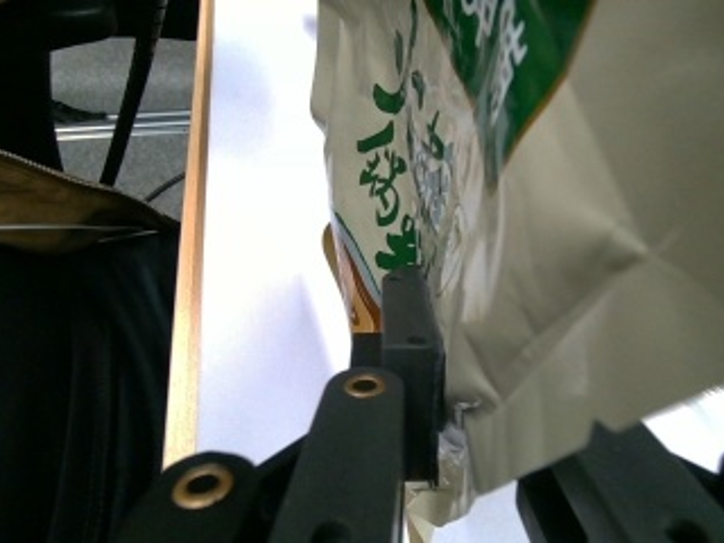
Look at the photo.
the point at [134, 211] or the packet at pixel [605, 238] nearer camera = the packet at pixel [605, 238]
